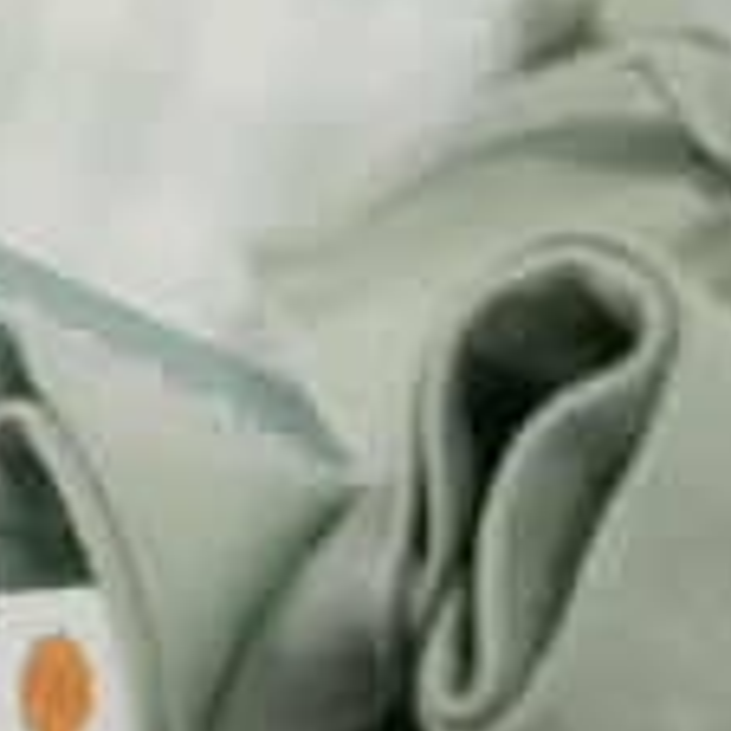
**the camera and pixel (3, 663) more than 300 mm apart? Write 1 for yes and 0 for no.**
1

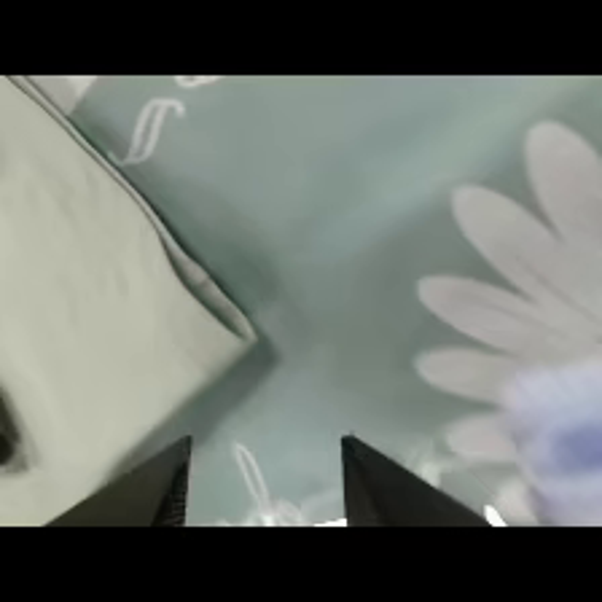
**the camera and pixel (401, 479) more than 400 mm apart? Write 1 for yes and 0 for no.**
0

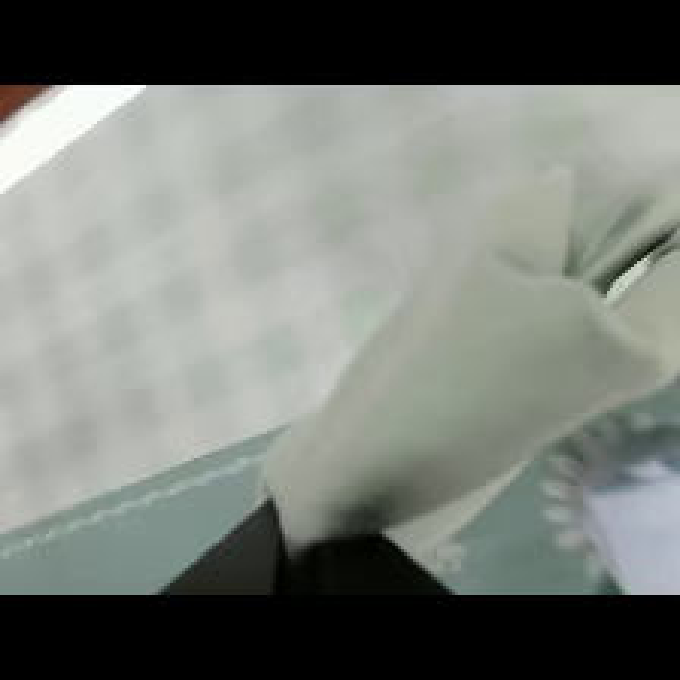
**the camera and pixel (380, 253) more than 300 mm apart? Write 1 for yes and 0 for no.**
1

